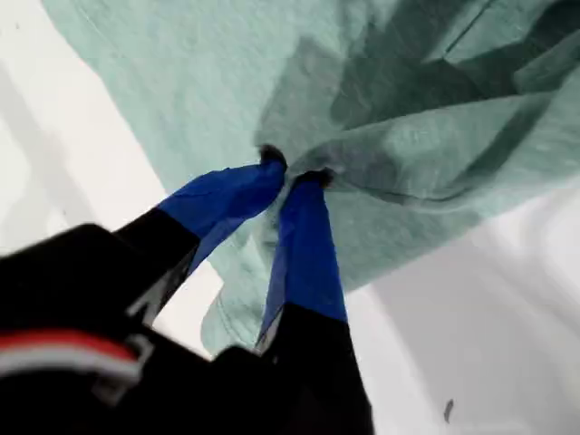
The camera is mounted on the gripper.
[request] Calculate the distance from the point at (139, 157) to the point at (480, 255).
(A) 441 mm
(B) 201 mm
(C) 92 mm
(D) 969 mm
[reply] (B)
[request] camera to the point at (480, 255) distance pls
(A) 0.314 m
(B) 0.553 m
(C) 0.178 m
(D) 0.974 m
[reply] (C)
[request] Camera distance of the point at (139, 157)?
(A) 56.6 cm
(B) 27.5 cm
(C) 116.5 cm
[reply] (B)
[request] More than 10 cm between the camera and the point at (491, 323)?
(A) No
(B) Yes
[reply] (B)
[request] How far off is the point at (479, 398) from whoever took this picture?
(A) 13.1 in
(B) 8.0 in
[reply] (B)
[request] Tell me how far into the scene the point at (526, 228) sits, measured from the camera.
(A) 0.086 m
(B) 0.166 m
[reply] (B)
